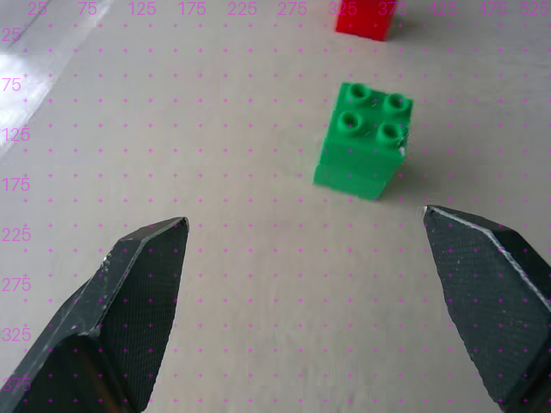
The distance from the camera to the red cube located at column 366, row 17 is nineteen centimetres.
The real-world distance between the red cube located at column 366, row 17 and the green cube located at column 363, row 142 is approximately eleven centimetres.
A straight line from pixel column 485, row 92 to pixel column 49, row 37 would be twenty-six centimetres long.
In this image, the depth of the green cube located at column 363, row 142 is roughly thirteen centimetres.
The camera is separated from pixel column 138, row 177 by sixteen centimetres.
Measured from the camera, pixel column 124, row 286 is six centimetres away.
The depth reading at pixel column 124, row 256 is seven centimetres.
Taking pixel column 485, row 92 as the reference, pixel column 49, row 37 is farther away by three centimetres.
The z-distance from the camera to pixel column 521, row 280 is six centimetres.
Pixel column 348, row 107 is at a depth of fourteen centimetres.
